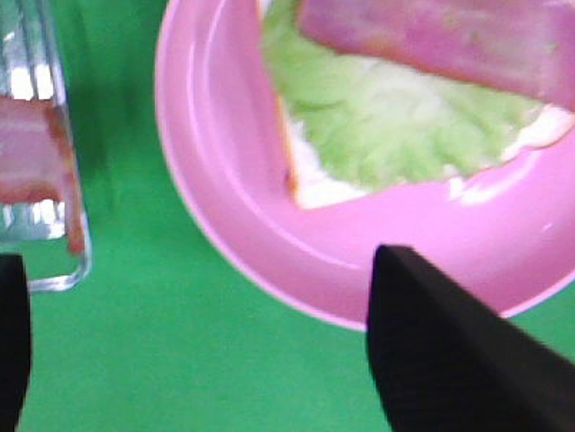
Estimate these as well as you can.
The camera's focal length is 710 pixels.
teleop check: sideways distance from claw to the plate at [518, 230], in mm?
147 millimetres to the right
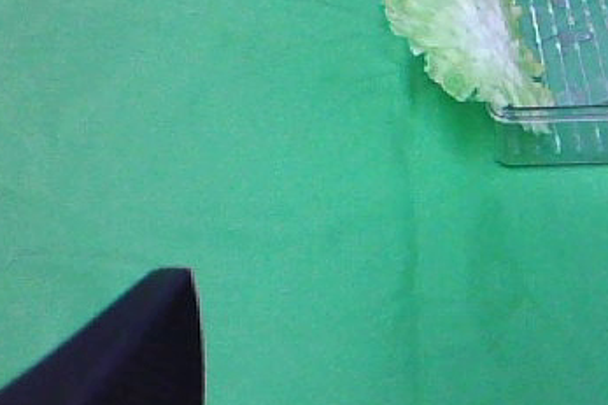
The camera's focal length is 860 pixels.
teleop check: sideways distance from claw to the lettuce, in mm?
20 millimetres to the right
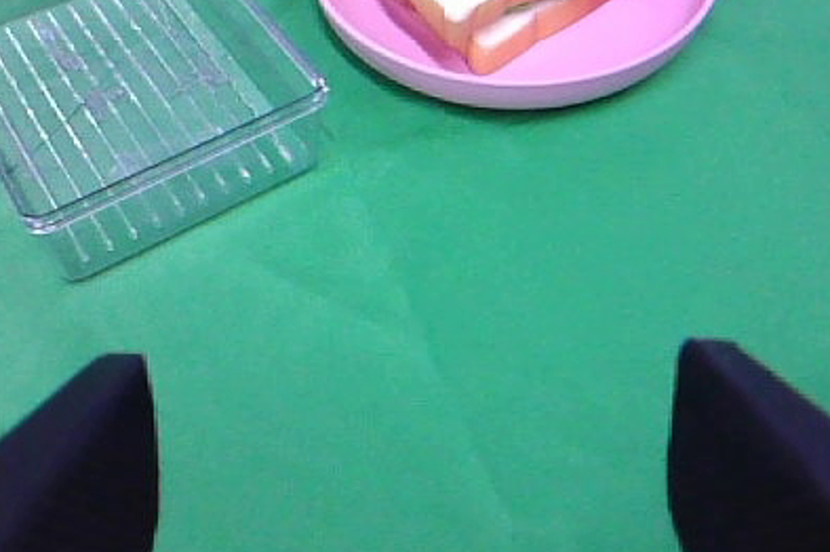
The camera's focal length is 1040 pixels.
teleop check: sideways distance from claw to the plate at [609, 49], in mm?
108 millimetres to the right
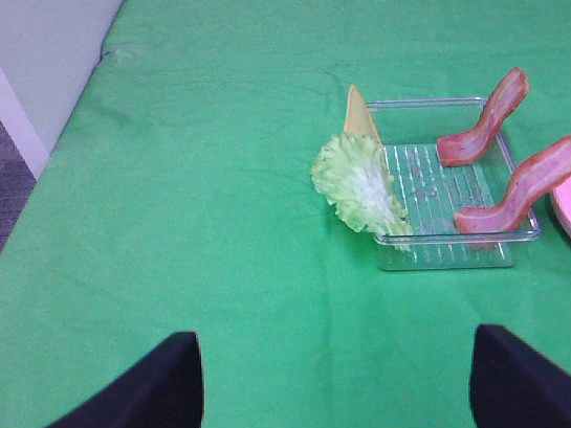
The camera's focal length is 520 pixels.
teleop check: sideways distance from claw to the lettuce, in mm?
20 millimetres to the right
